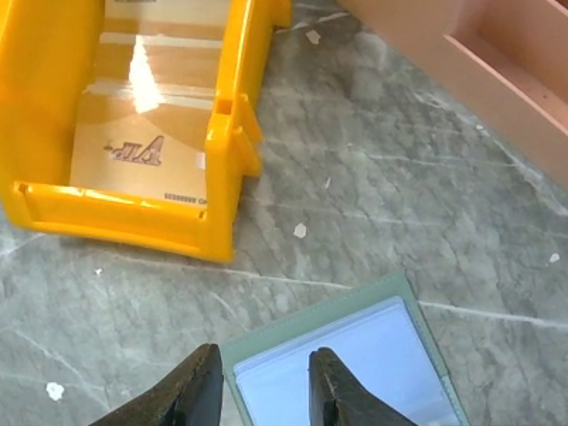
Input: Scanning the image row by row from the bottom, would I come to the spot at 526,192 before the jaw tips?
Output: no
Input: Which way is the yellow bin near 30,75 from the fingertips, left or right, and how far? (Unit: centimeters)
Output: left: 12.0 centimeters
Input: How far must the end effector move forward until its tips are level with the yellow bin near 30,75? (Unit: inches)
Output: 6.5 inches
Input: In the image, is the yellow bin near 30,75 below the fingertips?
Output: no
